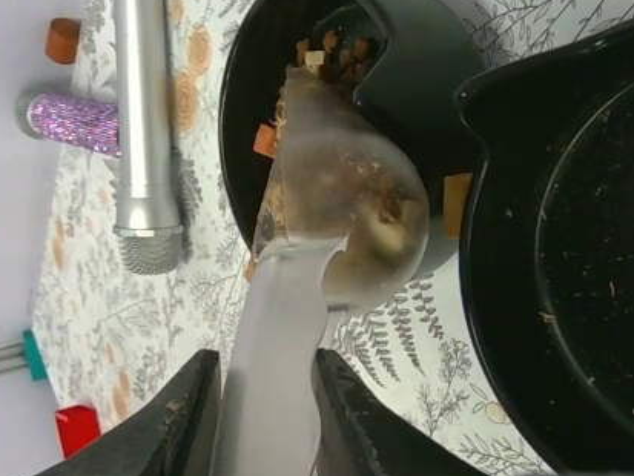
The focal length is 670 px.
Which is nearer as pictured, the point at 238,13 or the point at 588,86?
the point at 588,86

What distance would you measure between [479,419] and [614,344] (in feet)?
0.310

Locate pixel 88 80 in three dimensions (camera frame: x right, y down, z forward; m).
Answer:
(-0.205, -0.140, 0.589)

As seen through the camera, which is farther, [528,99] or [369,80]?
[369,80]

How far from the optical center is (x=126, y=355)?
24.51 inches

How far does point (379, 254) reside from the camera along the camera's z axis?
0.177m

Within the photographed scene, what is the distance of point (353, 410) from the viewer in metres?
0.105

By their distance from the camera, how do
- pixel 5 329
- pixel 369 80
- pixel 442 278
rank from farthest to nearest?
1. pixel 5 329
2. pixel 442 278
3. pixel 369 80

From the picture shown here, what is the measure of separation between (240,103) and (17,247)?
0.606 metres

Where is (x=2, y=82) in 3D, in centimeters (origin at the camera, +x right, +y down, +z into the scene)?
(-29.3, -14.5, 60.7)

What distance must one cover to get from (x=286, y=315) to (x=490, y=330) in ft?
0.273

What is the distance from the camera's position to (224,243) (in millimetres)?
435

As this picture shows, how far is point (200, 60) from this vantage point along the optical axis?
1.386 feet

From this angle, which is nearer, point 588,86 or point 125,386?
point 588,86

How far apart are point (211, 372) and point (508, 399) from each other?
0.356 ft

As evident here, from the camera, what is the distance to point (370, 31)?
0.874ft

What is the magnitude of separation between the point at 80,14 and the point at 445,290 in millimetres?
470

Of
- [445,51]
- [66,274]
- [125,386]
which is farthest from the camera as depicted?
[66,274]

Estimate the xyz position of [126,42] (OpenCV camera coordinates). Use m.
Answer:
(-0.126, -0.128, 0.437)

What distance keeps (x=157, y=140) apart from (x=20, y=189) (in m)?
0.359

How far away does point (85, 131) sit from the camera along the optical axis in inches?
19.84

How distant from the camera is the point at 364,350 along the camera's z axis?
33.6 centimetres

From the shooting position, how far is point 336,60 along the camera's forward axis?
0.903 ft
